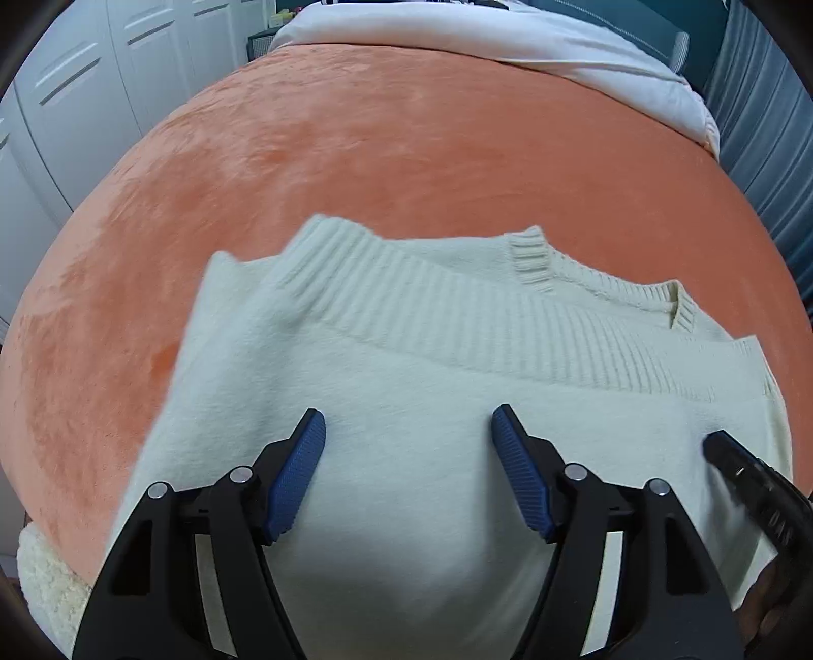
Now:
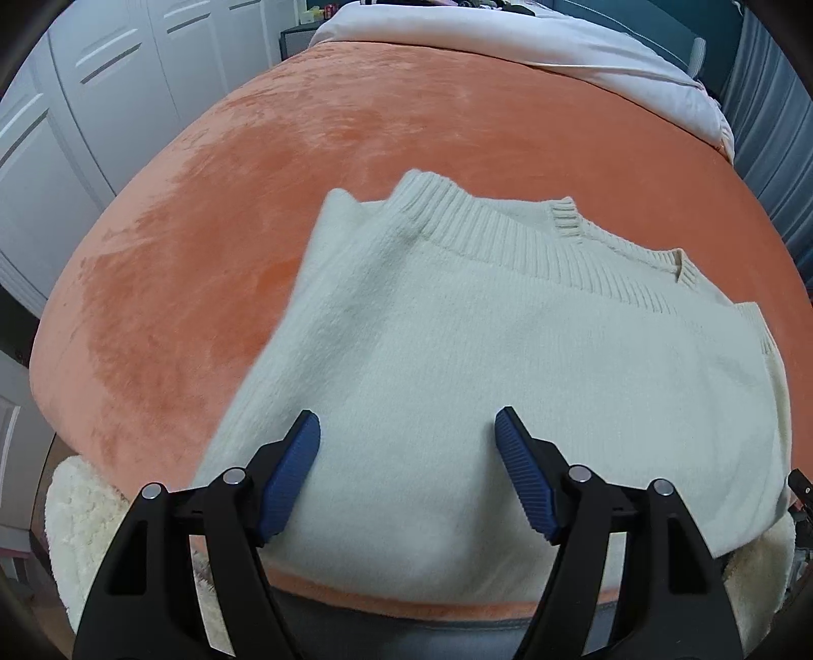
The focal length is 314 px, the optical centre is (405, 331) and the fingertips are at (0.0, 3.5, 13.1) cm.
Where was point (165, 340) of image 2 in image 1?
[79, 429]
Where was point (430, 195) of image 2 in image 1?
[329, 252]
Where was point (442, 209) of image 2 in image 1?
[346, 271]
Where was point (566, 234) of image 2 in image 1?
[530, 281]
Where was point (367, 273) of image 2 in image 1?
[229, 382]
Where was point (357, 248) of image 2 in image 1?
[225, 342]
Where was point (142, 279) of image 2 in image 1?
[60, 353]
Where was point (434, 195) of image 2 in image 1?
[336, 252]
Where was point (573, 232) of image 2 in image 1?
[541, 276]
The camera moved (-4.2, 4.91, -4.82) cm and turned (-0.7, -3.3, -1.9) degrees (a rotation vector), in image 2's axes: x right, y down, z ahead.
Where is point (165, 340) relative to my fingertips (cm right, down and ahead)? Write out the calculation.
Same point in image 1: (79, 429)
Lens distortion: too large to triangulate
Depth ≈ 17.1 cm
Right of the camera ≈ -16.5 cm
Down from the camera ≈ 0.6 cm
From the fingertips = (right, down, depth) − fingertips = (-16.5, 0.6, 17.1) − (0.0, 3.5, 13.1) = (-16.5, -2.9, 4.0) cm
Between the fingers? no
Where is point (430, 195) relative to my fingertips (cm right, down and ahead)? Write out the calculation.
Same point in image 1: (329, 252)
Lens distortion: small
Without the rotation = (329, 252) rotated by (0.7, 3.3, 1.9) degrees = (350, 247)
Parallax in x = 350 − 430 = -80 px
Pixels from centre = 350 − 405 = -55 px
Depth = (focal length × move right − pixels from centre × move ahead) ÷ parallax = (314 × (-4.2) − (-55) × (-4.82)) ÷ (-80) = (-1318.8 − 265.1) ÷ (-80) = -1583.9 ÷ (-80) = 19.8 cm
Right of the camera ≈ 1.7 cm
Down from the camera ≈ -9.2 cm
From the fingertips = (right, down, depth) − fingertips = (1.7, -9.2, 19.8) − (0.0, 3.5, 13.1) = (1.7, -12.7, 6.7) cm
Between the fingers? no
